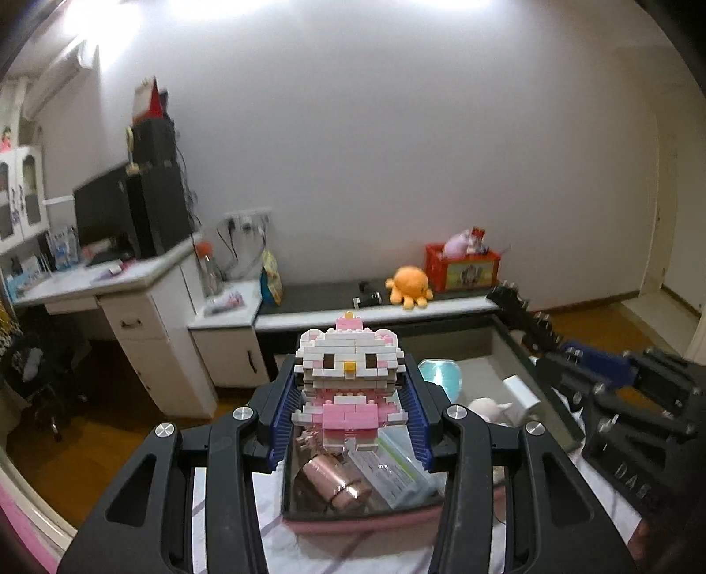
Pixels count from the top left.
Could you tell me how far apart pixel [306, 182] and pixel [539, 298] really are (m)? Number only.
1.624
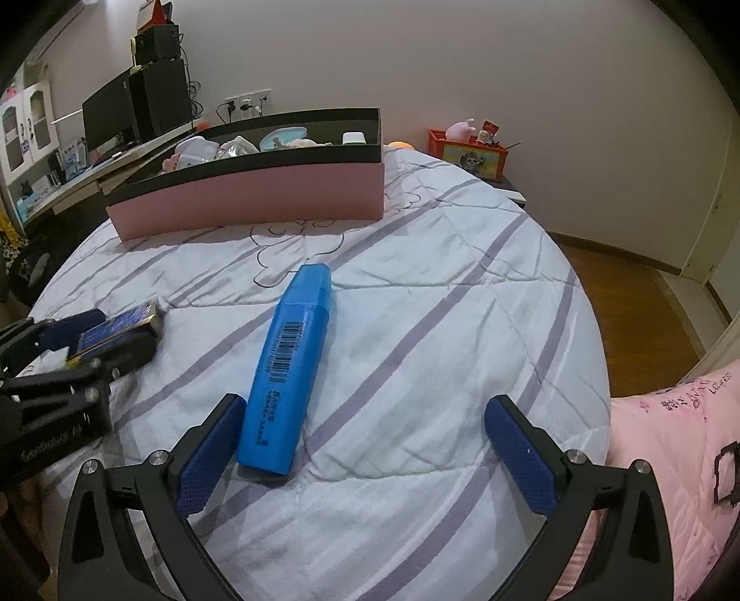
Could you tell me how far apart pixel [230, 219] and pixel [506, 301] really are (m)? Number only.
0.210
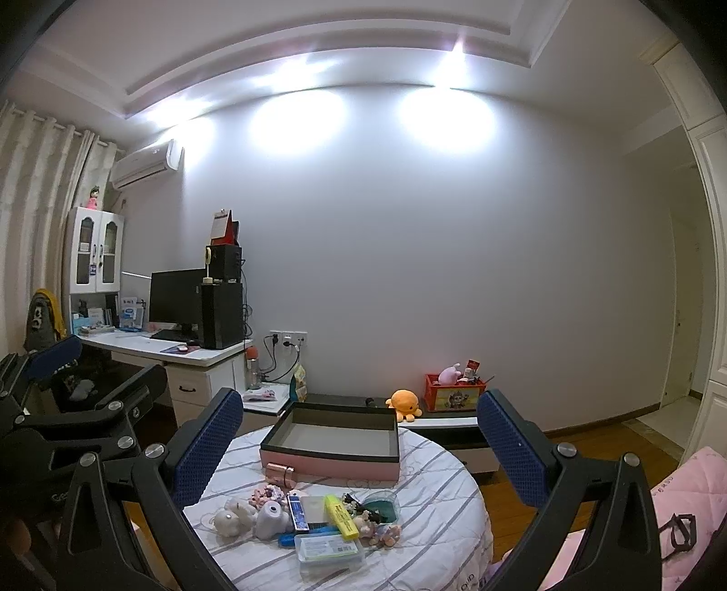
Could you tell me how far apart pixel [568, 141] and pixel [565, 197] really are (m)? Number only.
0.544
